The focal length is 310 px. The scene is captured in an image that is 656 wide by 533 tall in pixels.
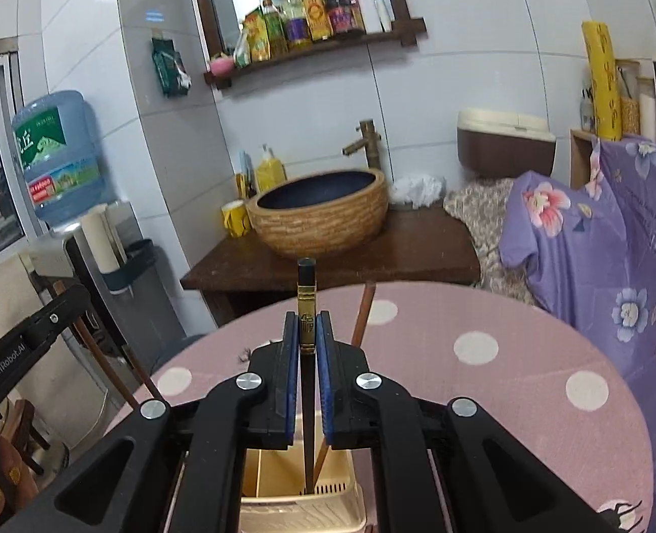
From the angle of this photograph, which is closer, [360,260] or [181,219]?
[360,260]

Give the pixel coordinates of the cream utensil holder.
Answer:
[301, 517]

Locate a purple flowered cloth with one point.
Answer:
(618,270)

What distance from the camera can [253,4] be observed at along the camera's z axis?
77.5 cm

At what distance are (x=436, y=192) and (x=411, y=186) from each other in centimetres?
8.6

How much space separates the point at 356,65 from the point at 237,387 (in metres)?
1.025

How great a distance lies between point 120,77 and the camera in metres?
0.604

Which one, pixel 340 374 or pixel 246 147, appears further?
pixel 246 147

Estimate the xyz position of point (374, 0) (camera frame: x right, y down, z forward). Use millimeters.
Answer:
(157, -774, 654)

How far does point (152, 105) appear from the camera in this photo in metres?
0.698

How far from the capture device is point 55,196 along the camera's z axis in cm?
59.5

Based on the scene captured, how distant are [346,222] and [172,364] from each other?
18.87 inches

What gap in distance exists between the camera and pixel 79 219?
1.972 ft

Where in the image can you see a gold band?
(306, 315)

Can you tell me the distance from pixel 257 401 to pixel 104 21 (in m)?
1.065

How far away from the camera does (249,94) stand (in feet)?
3.134

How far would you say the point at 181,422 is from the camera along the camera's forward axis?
6.6 centimetres

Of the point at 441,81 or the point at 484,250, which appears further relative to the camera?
the point at 441,81

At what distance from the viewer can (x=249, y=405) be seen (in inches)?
2.86

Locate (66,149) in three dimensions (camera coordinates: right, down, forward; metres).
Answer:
(-0.721, -0.310, 0.582)
